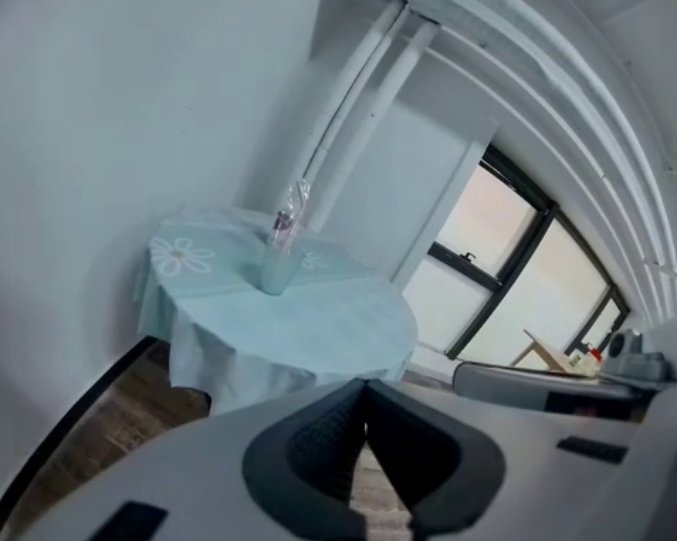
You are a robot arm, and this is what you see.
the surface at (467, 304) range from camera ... 65 inches.
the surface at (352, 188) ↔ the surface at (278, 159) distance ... 17 inches.
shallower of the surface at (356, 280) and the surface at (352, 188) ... The surface at (356, 280).
